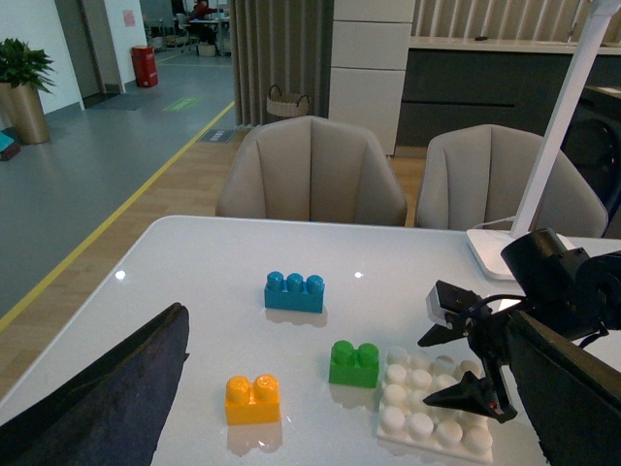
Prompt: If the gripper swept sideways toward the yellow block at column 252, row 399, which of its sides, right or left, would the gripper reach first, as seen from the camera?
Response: right

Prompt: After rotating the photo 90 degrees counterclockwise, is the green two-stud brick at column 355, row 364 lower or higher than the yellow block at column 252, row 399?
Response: higher

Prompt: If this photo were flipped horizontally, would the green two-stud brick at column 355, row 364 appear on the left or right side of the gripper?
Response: left

